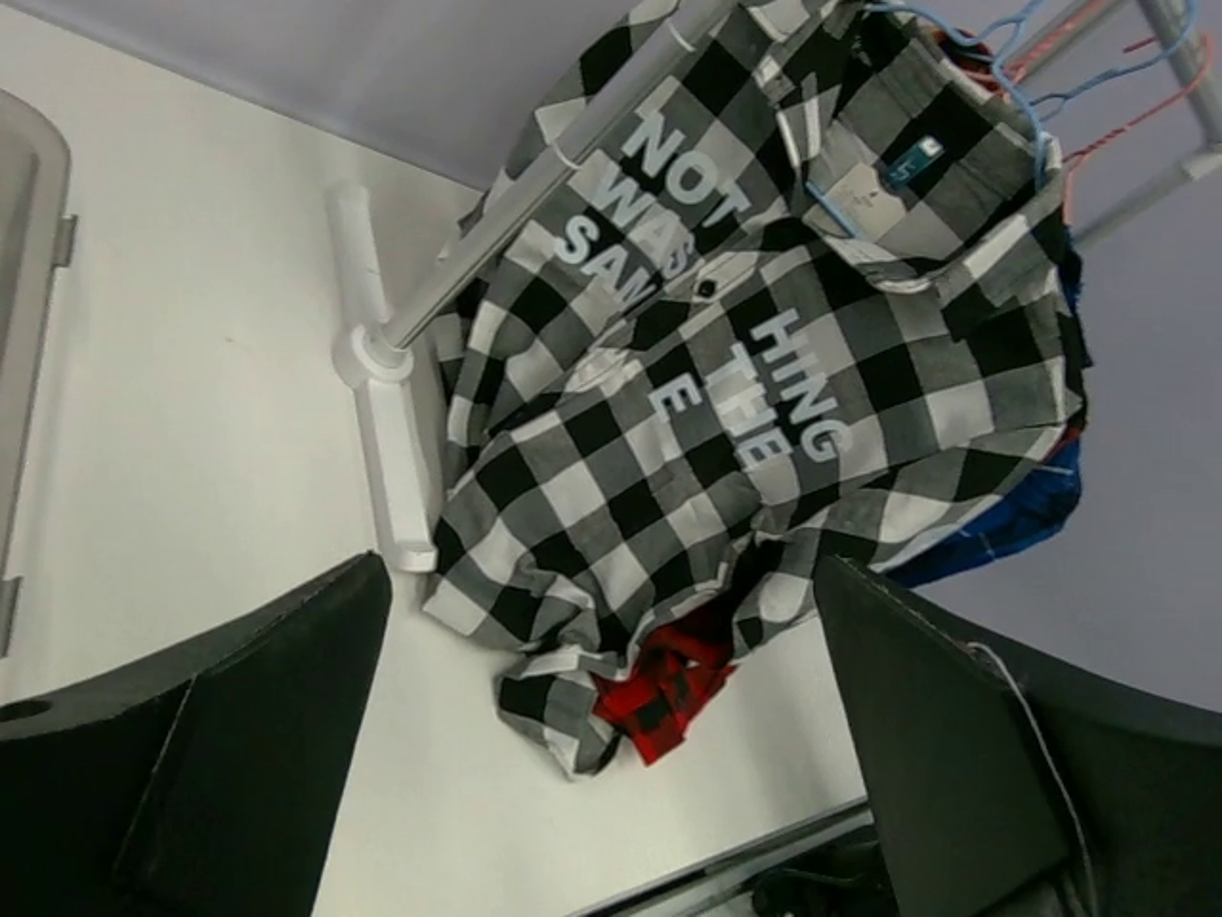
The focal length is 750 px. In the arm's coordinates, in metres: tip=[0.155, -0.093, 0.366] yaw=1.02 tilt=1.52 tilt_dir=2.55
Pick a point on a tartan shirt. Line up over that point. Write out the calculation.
Tartan shirt: at (711, 386)
Going straight down, the gripper lands at: (159, 834)
Error right in the image ≈ 0.227 m
Error up in the image ≈ 0.303 m
Image right, in the arm's axes = (cos(yaw), sin(yaw)) = (cos(1.02), sin(1.02)) = (0.523, 0.852)
Image up, in the arm's axes = (-sin(yaw), cos(yaw)) = (-0.852, 0.523)
Move = error right × image right + error up × image up = 0.227 × (0.523, 0.852) + 0.303 × (-0.852, 0.523) = (-0.139, 0.352) m
Target = tip + move = (0.155, -0.093) + (-0.139, 0.352) = (0.016, 0.259) m
Length of the move = √((-0.139)² + 0.352²) = 0.378 m
Lined up to begin with (within 0.02 m)? 0.378 ≥ 0.02, so no
